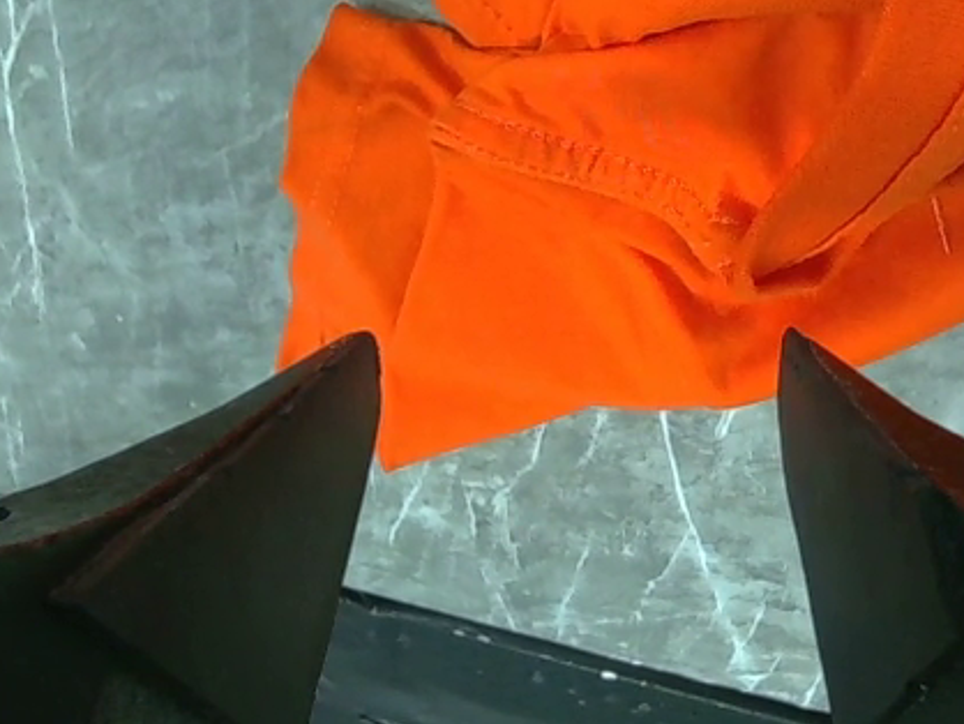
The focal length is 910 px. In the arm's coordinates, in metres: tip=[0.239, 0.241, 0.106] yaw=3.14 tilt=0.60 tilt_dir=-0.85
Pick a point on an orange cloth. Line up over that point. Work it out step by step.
Orange cloth: pixel (789, 58)
Spot straight below the gripper: (709, 212)
Error right in the picture: about 0.016 m
Error up in the picture: about 0.037 m
Picture right, in the arm's axes = (cos(yaw), sin(yaw)) = (cos(3.14), sin(3.14)) = (-1.000, 0.002)
Picture up, in the arm's axes = (-sin(yaw), cos(yaw)) = (-0.002, -1.000)
Move = error right * picture right + error up * picture up = 0.016 * (-1.000, 0.002) + 0.037 * (-0.002, -1.000) = (-0.016, -0.037) m
Goal = tip + move = (0.239, 0.241) + (-0.016, -0.037) = (0.223, 0.204) m
Length of the move = sqrt((-0.016)^2 + (-0.037)^2) = 0.040 m
Lined up before moving (within 0.02 m)? 0.040 >= 0.02, so no
